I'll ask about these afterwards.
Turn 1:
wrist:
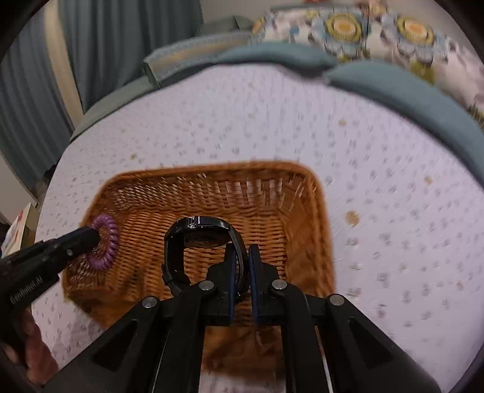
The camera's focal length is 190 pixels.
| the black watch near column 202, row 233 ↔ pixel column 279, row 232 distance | 4.0 inches |
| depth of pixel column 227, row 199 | 8.5 inches |
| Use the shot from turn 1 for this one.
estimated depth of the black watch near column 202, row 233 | 4.9 inches |
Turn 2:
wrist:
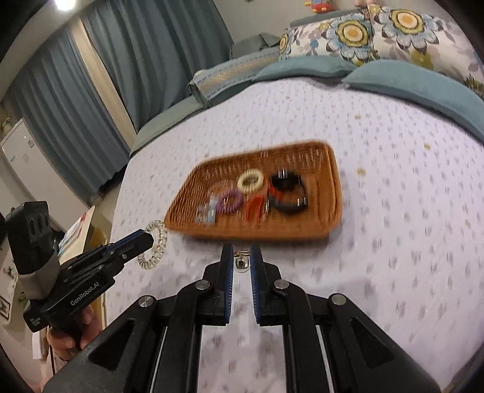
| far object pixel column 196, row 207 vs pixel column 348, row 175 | pixel column 196, row 207 |
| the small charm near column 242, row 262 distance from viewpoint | 4.8 inches |
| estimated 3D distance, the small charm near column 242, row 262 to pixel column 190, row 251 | 8.7 inches |
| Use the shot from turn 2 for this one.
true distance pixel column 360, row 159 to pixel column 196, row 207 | 13.8 inches |
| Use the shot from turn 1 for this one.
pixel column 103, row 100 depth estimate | 46.3 inches |
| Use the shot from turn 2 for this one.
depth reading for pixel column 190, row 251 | 12.4 inches |
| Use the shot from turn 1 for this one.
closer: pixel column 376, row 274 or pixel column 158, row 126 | pixel column 376, row 274 |
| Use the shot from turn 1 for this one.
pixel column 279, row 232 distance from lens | 7.8 inches |
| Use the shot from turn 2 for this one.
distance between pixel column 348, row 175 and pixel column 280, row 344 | 11.5 inches |
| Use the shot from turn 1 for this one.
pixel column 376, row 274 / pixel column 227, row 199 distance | 7.6 inches |
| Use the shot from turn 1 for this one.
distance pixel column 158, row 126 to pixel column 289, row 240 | 17.5 inches |
